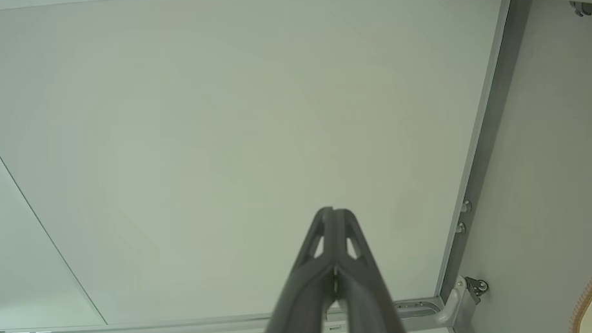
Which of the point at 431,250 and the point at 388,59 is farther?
the point at 431,250

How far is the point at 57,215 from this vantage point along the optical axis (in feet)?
3.095

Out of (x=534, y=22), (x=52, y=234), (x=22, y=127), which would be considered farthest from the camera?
(x=52, y=234)

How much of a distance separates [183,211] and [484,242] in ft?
3.035

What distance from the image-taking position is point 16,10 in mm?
713

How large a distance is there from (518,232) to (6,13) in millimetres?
1273

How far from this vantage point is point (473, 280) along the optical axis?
890 millimetres

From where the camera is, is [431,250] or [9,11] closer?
[9,11]

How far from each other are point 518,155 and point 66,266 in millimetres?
1384

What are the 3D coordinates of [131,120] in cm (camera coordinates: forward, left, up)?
(81.8, 39.5, 11.0)

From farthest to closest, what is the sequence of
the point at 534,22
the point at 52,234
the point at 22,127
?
1. the point at 52,234
2. the point at 22,127
3. the point at 534,22

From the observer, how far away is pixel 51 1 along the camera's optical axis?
2.323 ft

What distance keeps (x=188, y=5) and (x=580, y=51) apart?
2.561 ft

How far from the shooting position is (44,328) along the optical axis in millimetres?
1166

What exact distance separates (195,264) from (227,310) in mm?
248

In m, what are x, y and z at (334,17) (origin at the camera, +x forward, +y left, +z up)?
(0.714, -0.085, 0.317)

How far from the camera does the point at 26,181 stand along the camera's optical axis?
0.892 m

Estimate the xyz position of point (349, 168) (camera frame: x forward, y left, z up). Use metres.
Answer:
(0.871, -0.151, -0.004)

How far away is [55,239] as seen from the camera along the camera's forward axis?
0.984 meters

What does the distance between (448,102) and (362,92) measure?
0.723ft

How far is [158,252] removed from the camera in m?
1.009

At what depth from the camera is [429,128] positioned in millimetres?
812

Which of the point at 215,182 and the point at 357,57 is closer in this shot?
the point at 357,57
